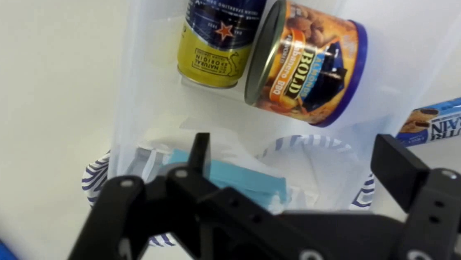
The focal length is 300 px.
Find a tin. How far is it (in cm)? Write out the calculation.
Location: (309, 55)
Endpoints: (290, 116), (323, 13)
Apparent size = √((323 − 290)² + (116 − 13)²) = 108 px
Real size ≈ 7.6 cm
Distance = focal length × real size ÷ apparent size = 300 × 7.6 ÷ 108 = 21.1 cm
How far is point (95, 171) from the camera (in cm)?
31.5
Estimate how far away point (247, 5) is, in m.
0.209
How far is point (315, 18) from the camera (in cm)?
20.7
